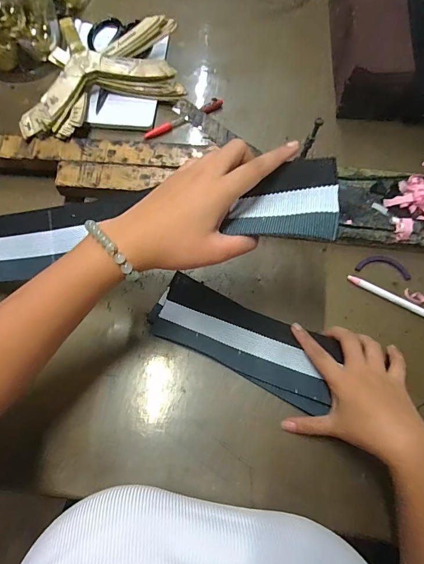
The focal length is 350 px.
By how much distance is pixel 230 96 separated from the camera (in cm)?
57.6

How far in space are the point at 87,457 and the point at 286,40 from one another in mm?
694

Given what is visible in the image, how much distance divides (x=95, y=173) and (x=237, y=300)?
246 millimetres

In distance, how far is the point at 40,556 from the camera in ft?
0.663

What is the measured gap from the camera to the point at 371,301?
1.488 feet

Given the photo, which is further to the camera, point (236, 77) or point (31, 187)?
point (236, 77)

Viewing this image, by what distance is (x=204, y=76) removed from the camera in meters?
0.582

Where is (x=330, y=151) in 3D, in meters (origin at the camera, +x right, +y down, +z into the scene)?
(0.174, -0.191, 0.556)

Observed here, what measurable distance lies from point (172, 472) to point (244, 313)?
20.4cm

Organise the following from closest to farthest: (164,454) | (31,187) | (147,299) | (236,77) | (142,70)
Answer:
(164,454), (147,299), (31,187), (142,70), (236,77)

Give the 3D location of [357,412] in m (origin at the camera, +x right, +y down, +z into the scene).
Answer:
(0.138, 0.126, 0.336)

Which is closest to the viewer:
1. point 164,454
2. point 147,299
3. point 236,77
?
point 164,454

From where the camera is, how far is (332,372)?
371 mm

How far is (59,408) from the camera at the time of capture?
378 millimetres

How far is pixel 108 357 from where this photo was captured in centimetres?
40.8

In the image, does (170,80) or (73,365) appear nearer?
(73,365)

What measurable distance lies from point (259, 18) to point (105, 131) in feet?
1.106

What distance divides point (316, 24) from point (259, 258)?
1.477 ft

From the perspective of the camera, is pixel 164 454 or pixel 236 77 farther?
pixel 236 77

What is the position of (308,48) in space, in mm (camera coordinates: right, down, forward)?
(153, -376, 621)

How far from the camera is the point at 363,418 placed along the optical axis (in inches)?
13.05

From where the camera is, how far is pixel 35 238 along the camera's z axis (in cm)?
37.7

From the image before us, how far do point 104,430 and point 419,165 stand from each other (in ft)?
1.842
